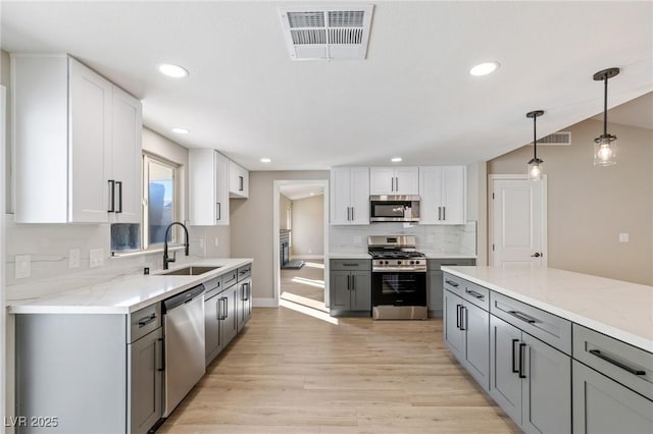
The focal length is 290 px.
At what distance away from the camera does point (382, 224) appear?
4934mm

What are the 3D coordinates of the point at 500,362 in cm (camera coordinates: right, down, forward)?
(121, 101, 201)

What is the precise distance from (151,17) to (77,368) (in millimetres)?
1823

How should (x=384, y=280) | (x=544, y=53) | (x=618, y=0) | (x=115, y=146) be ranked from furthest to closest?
1. (x=384, y=280)
2. (x=115, y=146)
3. (x=544, y=53)
4. (x=618, y=0)

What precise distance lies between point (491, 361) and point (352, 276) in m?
2.42

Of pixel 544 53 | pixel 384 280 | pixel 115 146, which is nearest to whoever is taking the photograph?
pixel 544 53

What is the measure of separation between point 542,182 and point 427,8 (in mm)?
4203

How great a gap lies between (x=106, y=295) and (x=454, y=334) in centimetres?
287

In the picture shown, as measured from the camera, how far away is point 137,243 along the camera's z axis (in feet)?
9.04

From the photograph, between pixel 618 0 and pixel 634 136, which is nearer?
pixel 618 0

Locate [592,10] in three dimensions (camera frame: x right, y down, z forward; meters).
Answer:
(1.15, -0.90, 1.26)

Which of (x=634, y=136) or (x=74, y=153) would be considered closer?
(x=74, y=153)

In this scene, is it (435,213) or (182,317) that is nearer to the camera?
(182,317)

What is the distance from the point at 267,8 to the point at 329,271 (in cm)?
369

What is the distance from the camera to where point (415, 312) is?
13.9ft

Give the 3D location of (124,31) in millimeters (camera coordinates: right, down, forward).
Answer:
(-956, -883, 1373)

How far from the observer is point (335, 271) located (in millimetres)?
4410

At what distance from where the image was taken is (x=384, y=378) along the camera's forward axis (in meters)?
2.60

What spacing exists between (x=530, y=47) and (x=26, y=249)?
9.83 ft

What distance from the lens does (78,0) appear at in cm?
120

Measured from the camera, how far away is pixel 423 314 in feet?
13.9

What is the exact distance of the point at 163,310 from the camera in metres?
1.93

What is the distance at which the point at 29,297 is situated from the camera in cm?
165
